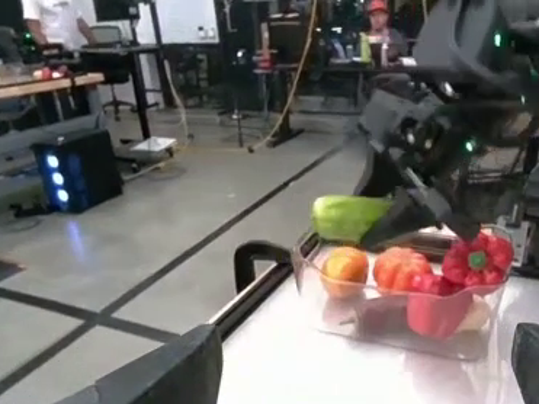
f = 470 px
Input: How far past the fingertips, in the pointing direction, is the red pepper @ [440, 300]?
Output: approx. 377 millimeters
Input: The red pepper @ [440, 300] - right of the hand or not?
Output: yes
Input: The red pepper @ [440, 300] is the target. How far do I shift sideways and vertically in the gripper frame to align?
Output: right 116 millimeters, down 155 millimeters
